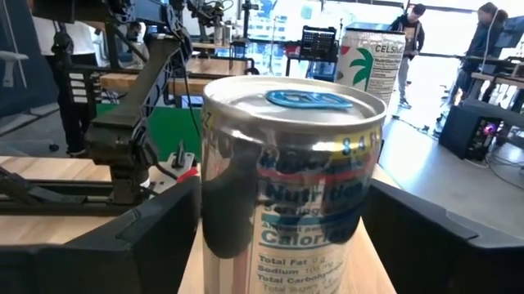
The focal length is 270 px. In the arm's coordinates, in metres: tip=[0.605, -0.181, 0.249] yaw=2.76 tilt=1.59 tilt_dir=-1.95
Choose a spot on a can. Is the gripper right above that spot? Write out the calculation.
Can: at (291, 129)
Spot straight below the gripper: (286, 189)
Gap right in the image ~ -0.006 m
Gap up in the image ~ -0.033 m (measured parallel to the ground, though from here the point appears above the landing spot)
Image right, in the arm's axes = (cos(yaw), sin(yaw)) = (cos(2.76), sin(2.76)) = (-0.928, 0.372)
Image up, in the arm's axes = (-sin(yaw), cos(yaw)) = (-0.372, -0.928)
Move = gap right * image right + gap up * image up = -0.006 * (-0.928, 0.372) + (-0.033) * (-0.372, -0.928) = (0.018, 0.028) m
New position = tip + move = (0.605, -0.181) + (0.018, 0.028) = (0.623, -0.153) m
Length of the move = sqrt(0.018**2 + 0.028**2) = 0.033 m
Lined up (within 0.02 m)? 0.033 >= 0.02, so no
